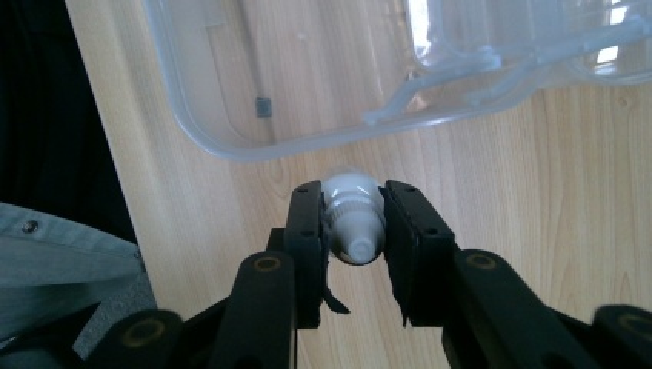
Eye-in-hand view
which of point (x=182, y=86) and the small white bottle at (x=352, y=220) does the camera see from farther away
point (x=182, y=86)
What's the camera depth reading for point (x=220, y=94), in centimeters? Leave out the unit.
24.9
What depth does the camera see point (x=20, y=40) at, in centimeters? Leave out the unit.
24.0
Compute the depth of point (x=368, y=245) in camera coordinates. Give it in centimeters. Leave out the unit.
8.8
Tell me how far it is between the small white bottle at (x=352, y=220) and point (x=220, y=94). Give it in centimeters. Leave out the unit.
19.5
Report the depth value at point (x=457, y=131). Give it in centimeters. Leave out the unit.
27.2
Check: point (x=566, y=156) nearer than 10cm to camera? Answer yes or no.
no
